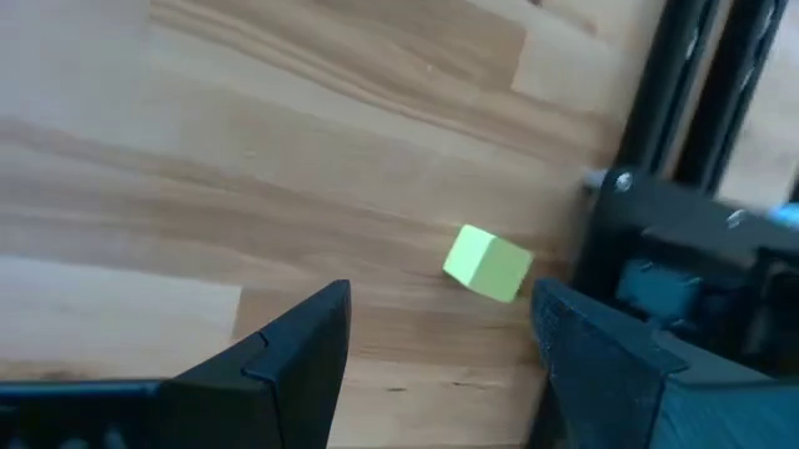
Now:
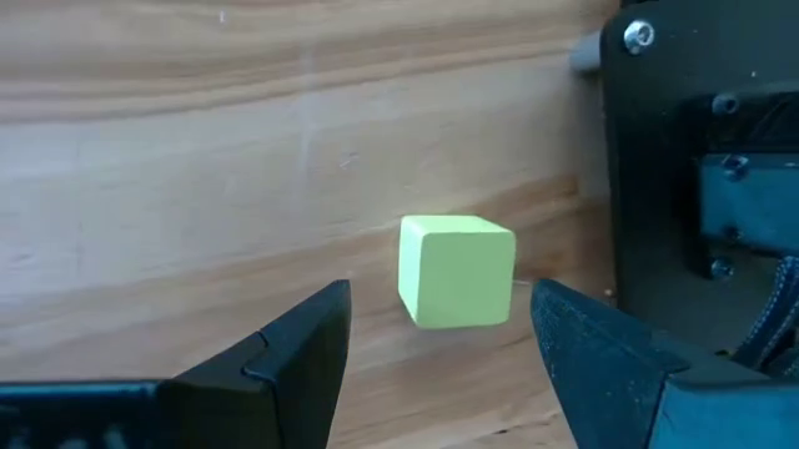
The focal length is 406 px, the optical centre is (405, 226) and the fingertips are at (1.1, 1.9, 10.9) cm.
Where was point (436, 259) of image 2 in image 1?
[492, 253]
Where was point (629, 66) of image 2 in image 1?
[613, 195]
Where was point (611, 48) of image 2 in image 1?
[608, 181]
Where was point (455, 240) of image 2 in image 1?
[504, 247]
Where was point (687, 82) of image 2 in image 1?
[634, 216]
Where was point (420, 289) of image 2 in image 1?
[477, 268]
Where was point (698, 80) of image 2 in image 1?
[639, 217]
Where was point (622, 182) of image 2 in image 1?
[588, 254]
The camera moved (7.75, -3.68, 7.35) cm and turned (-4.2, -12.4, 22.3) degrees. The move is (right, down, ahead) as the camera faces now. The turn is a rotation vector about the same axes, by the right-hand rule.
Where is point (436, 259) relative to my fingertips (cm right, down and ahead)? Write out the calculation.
In image 1: (492, 253)
Lens distortion: small
Corrected for the turn = (492, 253) rotated by (4.2, 12.4, -22.3) degrees = (586, 169)
Disparity in x = 586 - 436 = 150 px
Pixels from centre = 586 - 405 = 181 px
Depth = (focal length * move right - pixels from centre * move ahead) / disparity = (406 * 7.75 - 181 * 7.35) / 150 = (3146.5 - 1330.35) / 150 = 1816.15 / 150 = 12.1 cm
Right of the camera = (x - centre x) * depth / focal length = (436 - 405) * 12.1 / 406 = 0.9 cm
Down from the camera = (y - centre y) * depth / focal length = (259 - 226) * 12.1 / 406 = 1.0 cm
Offset = (right, down, depth) - fingertips = (0.9, 1.0, 12.1) - (1.1, 1.9, 10.9) = (-0.2, -0.9, 1.2) cm
Would the fingertips close on that exact spot? maybe
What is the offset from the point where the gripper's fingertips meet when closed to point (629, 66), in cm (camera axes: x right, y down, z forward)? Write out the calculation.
In image 1: (613, 195)
Lens distortion: small
Corrected for the turn = (613, 195) rotated by (4.2, 12.4, -22.3) degrees = (702, 50)
Disparity in x = 702 - 629 = 73 px
Pixels from centre = 702 - 405 = 297 px
Depth = (focal length * move right - pixels from centre * move ahead) / disparity = (406 * 7.75 - 297 * 7.35) / 73 = (3146.5 - 2182.95) / 73 = 963.55 / 73 = 13.2 cm
Right of the camera = (x - centre x) * depth / focal length = (629 - 405) * 13.2 / 406 = 7.3 cm
Down from the camera = (y - centre y) * depth / focal length = (66 - 226) * 13.2 / 406 = -5.2 cm
Offset = (right, down, depth) - fingertips = (7.3, -5.2, 13.2) - (1.1, 1.9, 10.9) = (6.2, -7.1, 2.3) cm
Would the fingertips close on that exact spot? no
